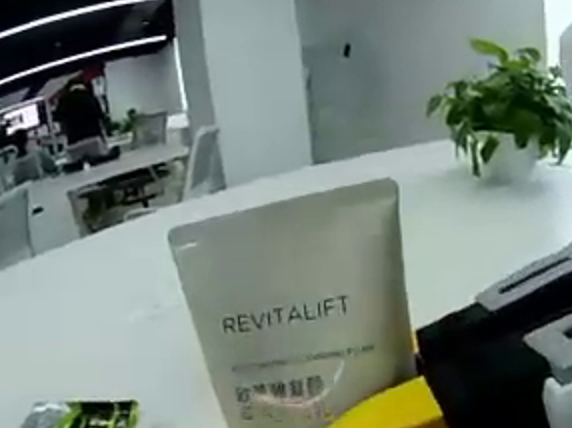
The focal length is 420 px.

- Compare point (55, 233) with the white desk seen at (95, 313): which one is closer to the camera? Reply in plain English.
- Weighing point (55, 233) against the white desk seen at (95, 313) for camera distance, the nearer is the white desk seen at (95, 313).
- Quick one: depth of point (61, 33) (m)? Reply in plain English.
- Point (61, 33) is at a depth of 4.88 meters.
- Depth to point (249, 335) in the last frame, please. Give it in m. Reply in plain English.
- Looking through the camera, point (249, 335) in the last frame is about 0.09 meters away.
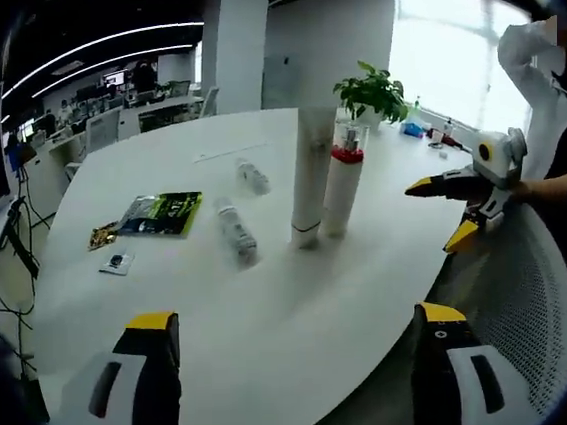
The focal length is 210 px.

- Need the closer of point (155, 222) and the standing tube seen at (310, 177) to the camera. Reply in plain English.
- Measured from the camera, the closer of point (155, 222) and the standing tube seen at (310, 177) is the standing tube seen at (310, 177).
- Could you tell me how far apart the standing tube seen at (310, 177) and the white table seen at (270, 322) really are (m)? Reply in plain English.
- Going straight from the standing tube seen at (310, 177) to the white table seen at (270, 322) covers 0.16 meters.
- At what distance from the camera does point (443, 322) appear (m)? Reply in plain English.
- The z-distance from the camera to point (443, 322) is 0.07 meters.
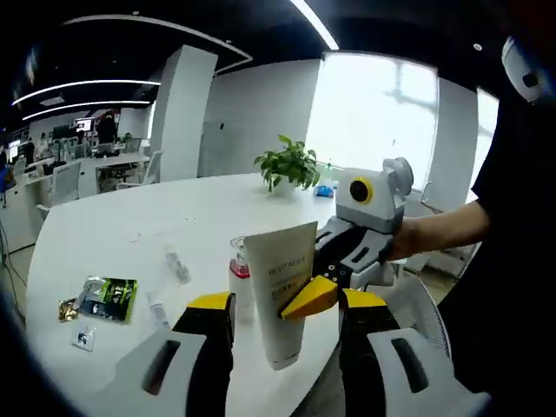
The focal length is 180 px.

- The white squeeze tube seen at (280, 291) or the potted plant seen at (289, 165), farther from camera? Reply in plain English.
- Of the white squeeze tube seen at (280, 291) and the potted plant seen at (289, 165), the camera is farther from the potted plant.
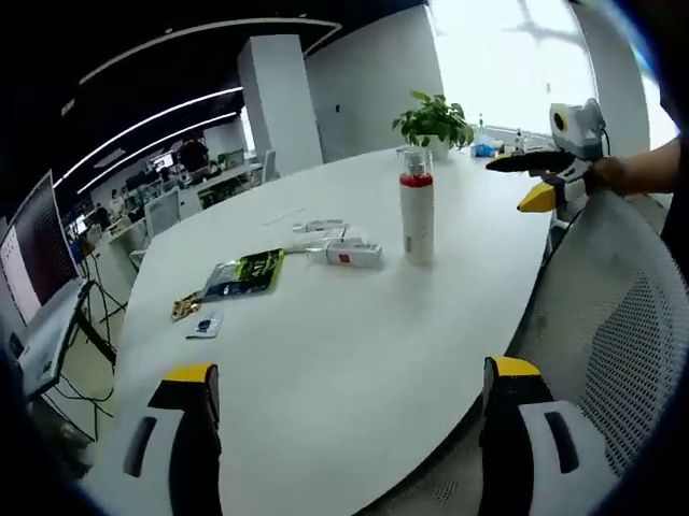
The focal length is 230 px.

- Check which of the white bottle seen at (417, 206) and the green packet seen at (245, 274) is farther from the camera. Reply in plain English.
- Between the white bottle seen at (417, 206) and the green packet seen at (245, 274), the one lying at greater depth is the green packet.
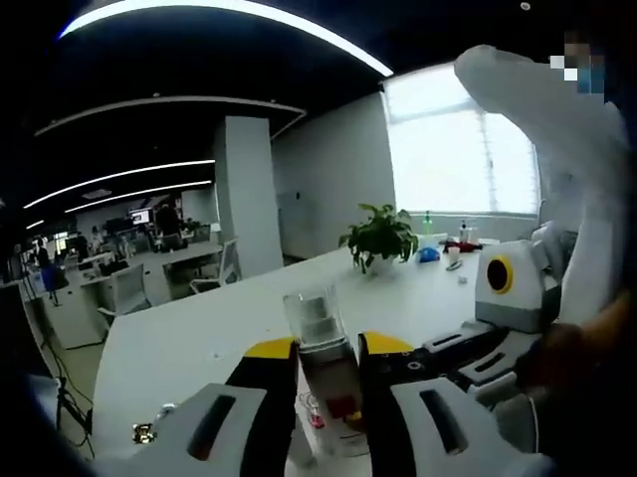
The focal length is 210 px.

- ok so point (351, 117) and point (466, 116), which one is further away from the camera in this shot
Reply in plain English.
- Depth comparison of point (351, 117) and point (466, 116): the farther is point (351, 117).
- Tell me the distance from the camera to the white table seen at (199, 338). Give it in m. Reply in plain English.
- The white table seen at (199, 338) is at a depth of 0.58 meters.
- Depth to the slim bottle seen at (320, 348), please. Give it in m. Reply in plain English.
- The estimated depth of the slim bottle seen at (320, 348) from the camera is 0.10 meters.
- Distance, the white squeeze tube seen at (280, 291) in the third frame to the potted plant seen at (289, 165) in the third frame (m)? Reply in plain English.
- The segment joining the white squeeze tube seen at (280, 291) in the third frame and the potted plant seen at (289, 165) in the third frame has a length of 0.92 meters.
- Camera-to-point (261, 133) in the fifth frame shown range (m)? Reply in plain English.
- Point (261, 133) in the fifth frame shown lies at roughly 2.88 meters from the camera.
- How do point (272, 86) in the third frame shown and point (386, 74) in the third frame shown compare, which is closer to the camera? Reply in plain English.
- In the depth comparison of point (272, 86) in the third frame shown and point (386, 74) in the third frame shown, the closer one is point (386, 74) in the third frame shown.
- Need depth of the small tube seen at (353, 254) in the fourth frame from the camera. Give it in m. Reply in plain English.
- Seen from the camera, the small tube seen at (353, 254) in the fourth frame lies at a depth of 0.34 meters.
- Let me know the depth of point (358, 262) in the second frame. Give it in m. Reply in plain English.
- The range from the camera to point (358, 262) in the second frame is 0.28 meters.
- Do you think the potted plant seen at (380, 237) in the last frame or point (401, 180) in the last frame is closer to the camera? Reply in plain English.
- Measured from the camera, the closer of the potted plant seen at (380, 237) in the last frame and point (401, 180) in the last frame is the potted plant seen at (380, 237) in the last frame.
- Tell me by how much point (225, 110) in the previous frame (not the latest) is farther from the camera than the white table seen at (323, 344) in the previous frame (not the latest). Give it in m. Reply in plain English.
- The additional distance from the camera to point (225, 110) in the previous frame (not the latest), beyond the white table seen at (323, 344) in the previous frame (not the latest), is 3.93 meters.
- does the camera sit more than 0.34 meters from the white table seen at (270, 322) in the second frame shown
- No
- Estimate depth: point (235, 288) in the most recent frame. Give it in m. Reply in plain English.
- Point (235, 288) in the most recent frame has a depth from the camera of 1.04 meters.
